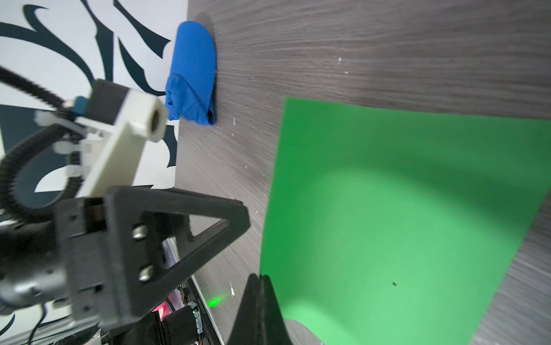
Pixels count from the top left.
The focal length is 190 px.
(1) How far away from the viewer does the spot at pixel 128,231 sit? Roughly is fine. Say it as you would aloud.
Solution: ten centimetres
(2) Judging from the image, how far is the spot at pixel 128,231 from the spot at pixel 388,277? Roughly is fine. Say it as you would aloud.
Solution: sixteen centimetres
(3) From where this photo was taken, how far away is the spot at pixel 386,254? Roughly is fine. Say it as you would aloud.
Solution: thirteen centimetres
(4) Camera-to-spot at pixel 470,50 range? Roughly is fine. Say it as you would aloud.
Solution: ten centimetres
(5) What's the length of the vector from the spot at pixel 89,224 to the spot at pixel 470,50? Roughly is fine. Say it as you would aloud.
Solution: twenty-two centimetres
